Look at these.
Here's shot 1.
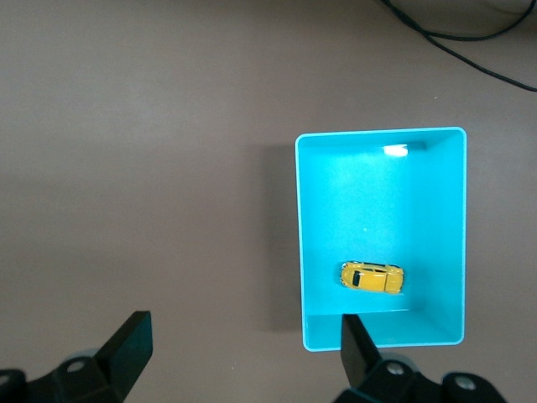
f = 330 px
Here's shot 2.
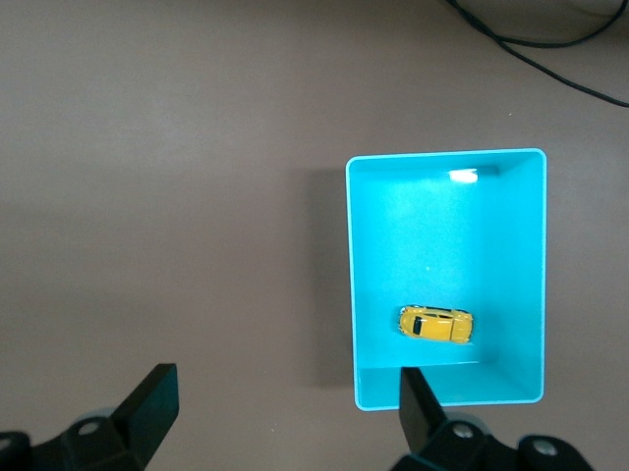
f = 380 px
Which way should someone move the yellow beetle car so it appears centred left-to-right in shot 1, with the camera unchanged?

left

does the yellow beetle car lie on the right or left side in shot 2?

right

